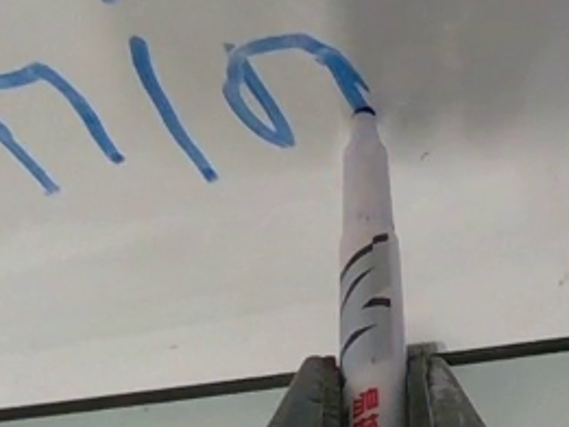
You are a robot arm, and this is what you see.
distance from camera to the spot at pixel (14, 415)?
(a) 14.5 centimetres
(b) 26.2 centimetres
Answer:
b
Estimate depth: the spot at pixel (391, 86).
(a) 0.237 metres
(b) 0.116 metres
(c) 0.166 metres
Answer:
c
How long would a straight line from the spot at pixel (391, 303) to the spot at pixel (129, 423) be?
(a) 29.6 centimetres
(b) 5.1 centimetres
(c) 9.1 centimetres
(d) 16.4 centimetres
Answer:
d
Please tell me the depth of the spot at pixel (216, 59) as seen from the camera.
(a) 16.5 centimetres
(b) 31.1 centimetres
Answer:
a
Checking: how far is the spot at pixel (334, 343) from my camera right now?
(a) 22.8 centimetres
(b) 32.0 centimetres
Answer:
a
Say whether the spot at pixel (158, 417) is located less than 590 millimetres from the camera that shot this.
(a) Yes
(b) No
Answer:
a
